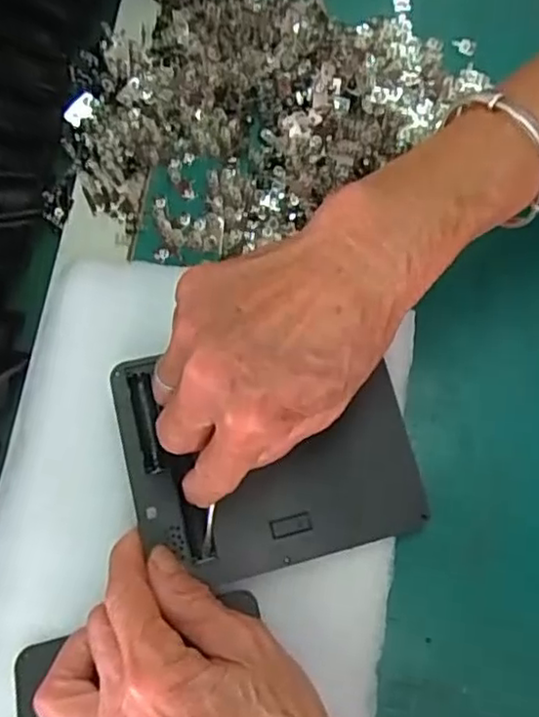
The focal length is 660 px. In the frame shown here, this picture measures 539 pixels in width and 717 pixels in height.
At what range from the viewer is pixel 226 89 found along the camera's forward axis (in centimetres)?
38.7

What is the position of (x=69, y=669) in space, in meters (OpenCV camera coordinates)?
(-0.083, 0.131, 0.281)

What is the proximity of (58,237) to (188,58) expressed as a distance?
0.430 feet

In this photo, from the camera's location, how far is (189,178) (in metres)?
0.384

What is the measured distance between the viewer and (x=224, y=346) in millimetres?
241

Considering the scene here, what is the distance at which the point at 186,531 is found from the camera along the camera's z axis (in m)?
0.304

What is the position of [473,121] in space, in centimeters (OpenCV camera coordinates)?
(8.6, -9.9, 27.3)

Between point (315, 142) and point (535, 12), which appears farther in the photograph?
point (535, 12)

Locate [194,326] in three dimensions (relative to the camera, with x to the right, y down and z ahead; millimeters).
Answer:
(-27, -12, 249)

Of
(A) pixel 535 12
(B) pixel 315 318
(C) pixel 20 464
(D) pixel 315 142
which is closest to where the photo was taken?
(B) pixel 315 318

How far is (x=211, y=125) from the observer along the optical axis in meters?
0.387

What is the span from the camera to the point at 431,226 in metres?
0.249

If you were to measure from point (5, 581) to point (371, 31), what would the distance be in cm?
37.3

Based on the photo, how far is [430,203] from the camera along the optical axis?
25.2 cm

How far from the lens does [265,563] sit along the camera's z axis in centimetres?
30.3

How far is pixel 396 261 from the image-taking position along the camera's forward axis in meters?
0.246

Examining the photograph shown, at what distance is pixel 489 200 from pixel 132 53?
25.5cm

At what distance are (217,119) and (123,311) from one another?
131mm

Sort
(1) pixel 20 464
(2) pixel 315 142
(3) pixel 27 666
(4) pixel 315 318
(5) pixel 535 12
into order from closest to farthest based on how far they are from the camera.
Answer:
1. (4) pixel 315 318
2. (3) pixel 27 666
3. (1) pixel 20 464
4. (2) pixel 315 142
5. (5) pixel 535 12

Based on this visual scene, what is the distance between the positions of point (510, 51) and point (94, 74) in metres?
0.487

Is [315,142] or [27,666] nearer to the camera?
[27,666]

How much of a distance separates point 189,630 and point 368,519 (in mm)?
97

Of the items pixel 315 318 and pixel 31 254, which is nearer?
pixel 315 318
